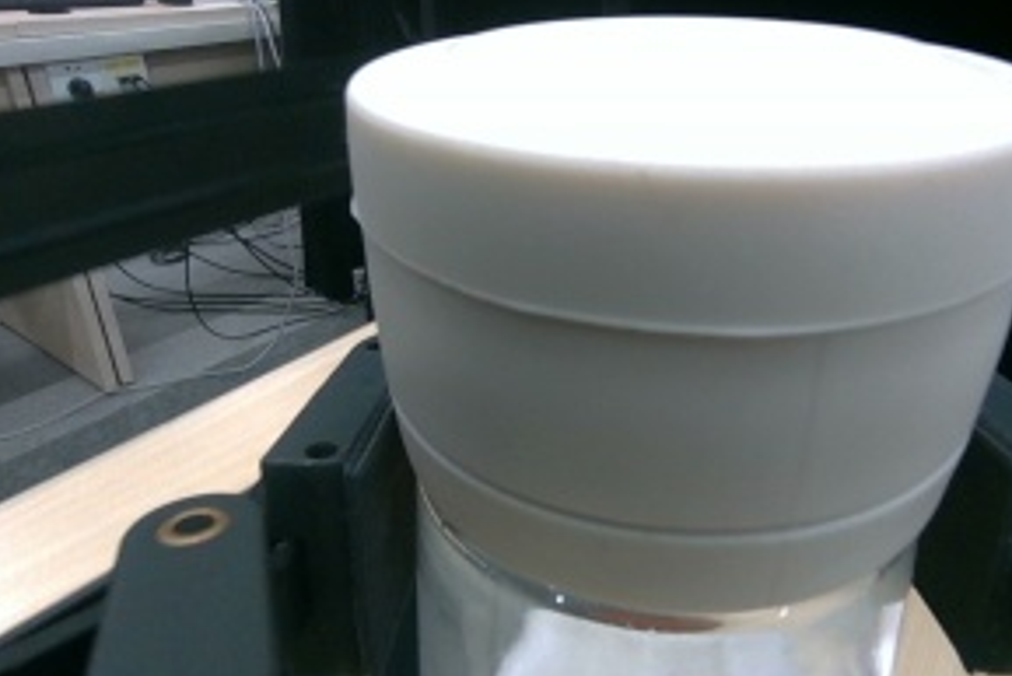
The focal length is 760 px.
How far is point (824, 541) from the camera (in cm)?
6.2
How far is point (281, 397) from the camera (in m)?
0.51
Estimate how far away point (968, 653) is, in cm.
8.0
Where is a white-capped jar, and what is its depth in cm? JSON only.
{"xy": [705, 334], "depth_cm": 5.1}
